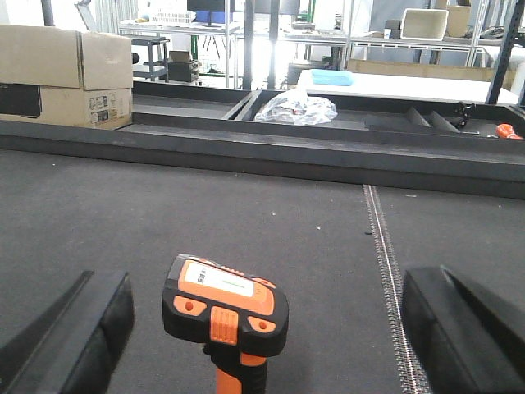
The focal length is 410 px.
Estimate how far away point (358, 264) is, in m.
0.650
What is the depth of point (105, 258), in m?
0.638
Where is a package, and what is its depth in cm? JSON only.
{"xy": [64, 77], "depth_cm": 95.8}
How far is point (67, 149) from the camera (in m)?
1.006
